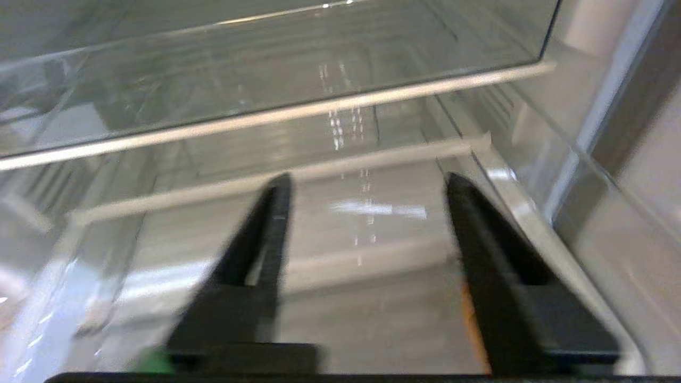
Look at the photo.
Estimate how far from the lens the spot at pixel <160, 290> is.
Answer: 38.4 centimetres
